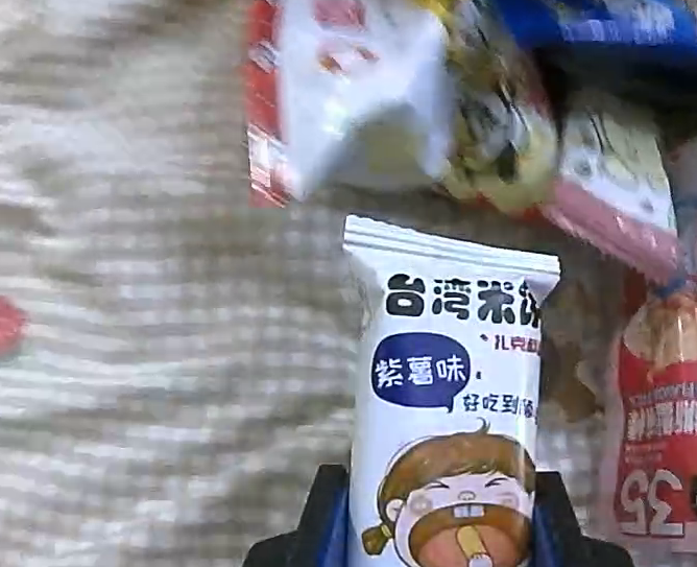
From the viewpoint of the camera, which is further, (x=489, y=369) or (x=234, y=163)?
(x=234, y=163)

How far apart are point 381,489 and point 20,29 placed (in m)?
0.220

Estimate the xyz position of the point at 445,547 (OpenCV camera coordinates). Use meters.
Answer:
(0.015, 0.043, 0.097)

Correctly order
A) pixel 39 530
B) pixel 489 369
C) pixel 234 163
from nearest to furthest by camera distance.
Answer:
pixel 489 369 → pixel 39 530 → pixel 234 163

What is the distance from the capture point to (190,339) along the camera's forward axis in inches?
7.18

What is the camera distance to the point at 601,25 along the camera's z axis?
170 millimetres

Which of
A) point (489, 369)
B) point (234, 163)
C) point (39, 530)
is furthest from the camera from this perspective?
point (234, 163)

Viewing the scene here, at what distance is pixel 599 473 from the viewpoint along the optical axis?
0.168m

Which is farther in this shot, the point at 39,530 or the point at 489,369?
the point at 39,530

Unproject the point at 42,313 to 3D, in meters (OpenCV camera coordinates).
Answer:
(-0.098, 0.008, 0.188)

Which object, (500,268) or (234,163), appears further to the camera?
(234,163)

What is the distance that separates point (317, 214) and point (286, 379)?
0.164 feet

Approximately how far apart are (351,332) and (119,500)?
83 mm

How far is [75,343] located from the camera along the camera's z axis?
185 mm

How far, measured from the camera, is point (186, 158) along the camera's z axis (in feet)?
0.649

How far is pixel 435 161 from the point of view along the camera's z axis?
174mm

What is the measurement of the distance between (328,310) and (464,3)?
0.096 meters

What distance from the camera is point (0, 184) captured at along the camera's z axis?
19.7 centimetres

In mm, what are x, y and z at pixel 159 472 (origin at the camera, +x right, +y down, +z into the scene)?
(-55, 52, 171)

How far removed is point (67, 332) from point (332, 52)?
11.4 cm

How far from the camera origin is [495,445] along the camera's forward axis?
0.342ft

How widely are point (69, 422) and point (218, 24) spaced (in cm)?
14.1

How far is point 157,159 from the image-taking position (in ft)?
0.650
